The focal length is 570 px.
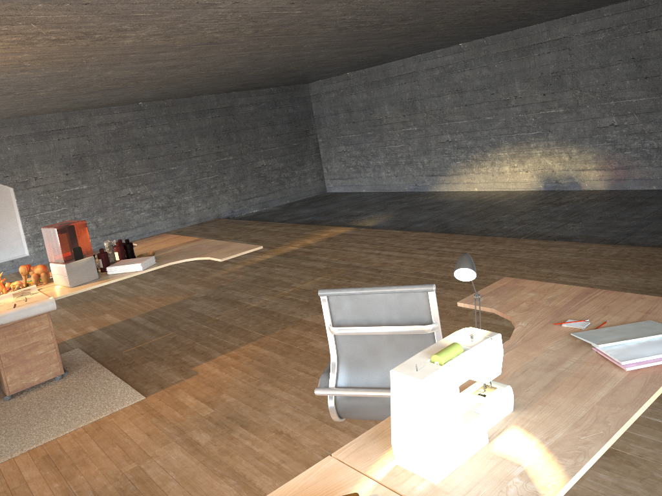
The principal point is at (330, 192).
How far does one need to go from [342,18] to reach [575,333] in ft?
12.9

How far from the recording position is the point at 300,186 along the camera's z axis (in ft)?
43.2

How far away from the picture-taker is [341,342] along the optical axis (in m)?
2.16

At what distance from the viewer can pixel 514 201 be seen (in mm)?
8709

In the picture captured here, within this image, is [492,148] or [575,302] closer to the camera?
[575,302]

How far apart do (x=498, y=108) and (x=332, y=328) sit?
8.16 metres

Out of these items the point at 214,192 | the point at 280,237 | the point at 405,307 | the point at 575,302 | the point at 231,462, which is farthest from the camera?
the point at 214,192

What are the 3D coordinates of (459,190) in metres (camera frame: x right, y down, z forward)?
(2.37, -0.04, 10.55)

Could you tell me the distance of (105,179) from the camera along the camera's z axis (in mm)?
10400

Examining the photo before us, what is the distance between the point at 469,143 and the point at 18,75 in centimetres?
723

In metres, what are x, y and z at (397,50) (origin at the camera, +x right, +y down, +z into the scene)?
(1.06, -2.26, 9.03)

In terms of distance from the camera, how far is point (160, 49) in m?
5.25

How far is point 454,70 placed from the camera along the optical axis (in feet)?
33.0

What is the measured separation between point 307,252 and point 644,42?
5.29 m

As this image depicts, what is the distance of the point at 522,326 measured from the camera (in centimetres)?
217

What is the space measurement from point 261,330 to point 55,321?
2.72 m

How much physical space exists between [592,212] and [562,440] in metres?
6.40

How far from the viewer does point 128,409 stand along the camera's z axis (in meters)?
3.71

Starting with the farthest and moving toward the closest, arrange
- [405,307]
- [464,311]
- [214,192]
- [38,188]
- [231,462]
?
[214,192], [38,188], [464,311], [231,462], [405,307]

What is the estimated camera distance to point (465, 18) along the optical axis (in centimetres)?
667

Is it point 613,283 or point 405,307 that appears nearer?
point 405,307

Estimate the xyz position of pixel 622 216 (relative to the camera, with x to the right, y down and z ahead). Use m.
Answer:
(3.46, 0.28, 6.78)

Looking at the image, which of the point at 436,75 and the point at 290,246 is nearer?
the point at 290,246
